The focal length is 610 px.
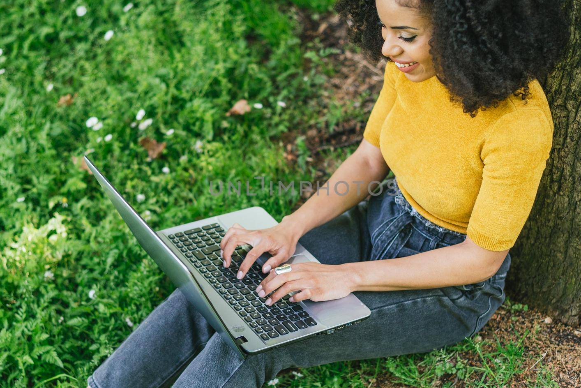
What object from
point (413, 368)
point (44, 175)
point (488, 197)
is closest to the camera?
point (488, 197)

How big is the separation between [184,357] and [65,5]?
10.4ft

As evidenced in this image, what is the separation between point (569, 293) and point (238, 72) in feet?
7.21

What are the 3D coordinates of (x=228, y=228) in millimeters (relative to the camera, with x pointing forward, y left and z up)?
(2245, 229, -128)

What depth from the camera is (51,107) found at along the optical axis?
3.71 m

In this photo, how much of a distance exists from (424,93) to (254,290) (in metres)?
0.82

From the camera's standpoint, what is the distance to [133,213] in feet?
5.48

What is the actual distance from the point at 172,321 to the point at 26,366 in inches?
29.9

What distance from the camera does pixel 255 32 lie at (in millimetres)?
3838

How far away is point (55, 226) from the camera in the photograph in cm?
292

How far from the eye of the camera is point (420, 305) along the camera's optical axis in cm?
193

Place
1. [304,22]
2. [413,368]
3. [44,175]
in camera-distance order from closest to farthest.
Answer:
[413,368] < [44,175] < [304,22]

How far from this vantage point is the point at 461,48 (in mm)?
1528

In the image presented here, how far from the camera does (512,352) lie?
2.12 meters

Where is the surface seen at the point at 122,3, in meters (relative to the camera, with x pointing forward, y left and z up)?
(4.22, 1.16, 1.32)

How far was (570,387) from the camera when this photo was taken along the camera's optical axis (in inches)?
79.2

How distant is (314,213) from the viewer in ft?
7.25

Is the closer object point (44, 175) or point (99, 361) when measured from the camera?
point (99, 361)

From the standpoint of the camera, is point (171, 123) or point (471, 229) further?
point (171, 123)

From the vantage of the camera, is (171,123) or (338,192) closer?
(338,192)

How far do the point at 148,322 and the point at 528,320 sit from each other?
4.51ft

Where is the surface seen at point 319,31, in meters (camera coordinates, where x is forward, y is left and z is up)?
(3.86, -0.18, 1.04)

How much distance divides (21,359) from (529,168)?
77.1 inches
